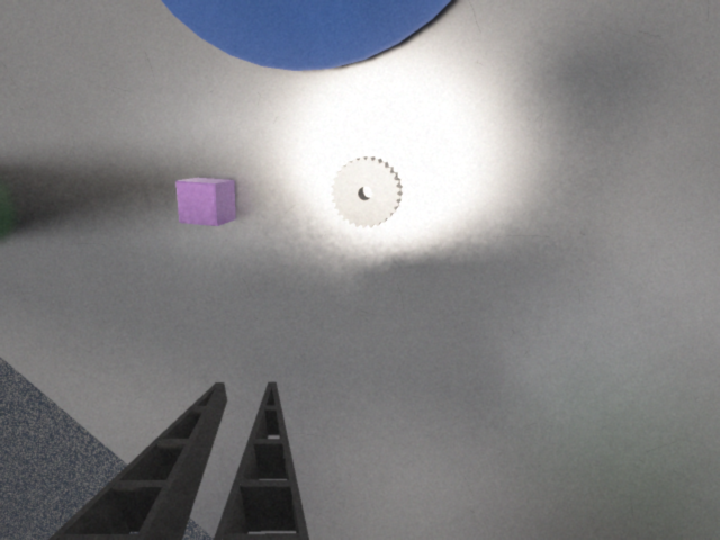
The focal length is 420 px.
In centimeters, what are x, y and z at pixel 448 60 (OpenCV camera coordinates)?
(5.8, -13.7, 27.6)

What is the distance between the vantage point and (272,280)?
0.35m

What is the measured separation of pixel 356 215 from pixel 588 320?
7.27 inches

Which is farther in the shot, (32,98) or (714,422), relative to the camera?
(32,98)

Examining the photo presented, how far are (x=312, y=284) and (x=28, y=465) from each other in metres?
2.31

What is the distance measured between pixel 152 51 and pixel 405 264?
0.805ft

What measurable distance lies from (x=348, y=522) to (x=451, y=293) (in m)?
0.26

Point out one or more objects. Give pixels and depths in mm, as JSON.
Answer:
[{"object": "block", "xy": [206, 200], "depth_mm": 305}, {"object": "gear", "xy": [356, 197], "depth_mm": 294}]

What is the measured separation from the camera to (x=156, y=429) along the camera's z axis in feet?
1.38

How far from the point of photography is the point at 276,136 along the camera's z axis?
313 millimetres

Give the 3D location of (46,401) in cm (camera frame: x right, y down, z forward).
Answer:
(-130.7, 54.7, 176.6)

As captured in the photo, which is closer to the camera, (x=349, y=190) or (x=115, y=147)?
(x=349, y=190)

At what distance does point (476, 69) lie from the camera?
274 millimetres

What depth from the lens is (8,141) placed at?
35.9 centimetres

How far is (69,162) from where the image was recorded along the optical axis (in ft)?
1.16

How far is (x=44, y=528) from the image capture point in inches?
79.41

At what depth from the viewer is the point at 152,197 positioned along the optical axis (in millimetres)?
347
